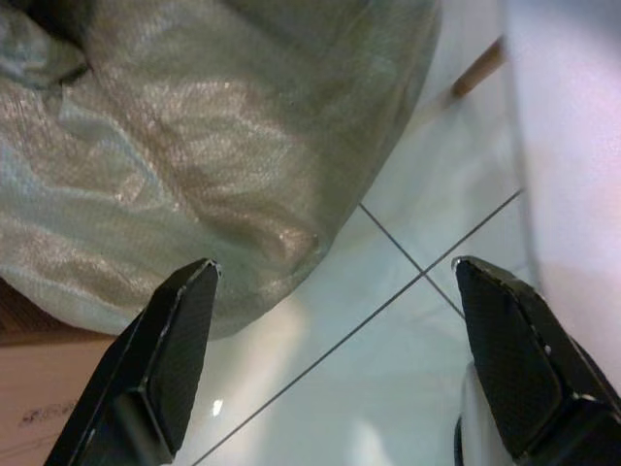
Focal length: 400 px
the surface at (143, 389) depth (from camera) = 7 centimetres.
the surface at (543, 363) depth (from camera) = 7 centimetres.
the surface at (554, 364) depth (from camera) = 7 centimetres.
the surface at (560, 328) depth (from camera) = 8 centimetres.
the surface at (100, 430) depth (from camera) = 6 centimetres.
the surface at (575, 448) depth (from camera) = 7 centimetres.
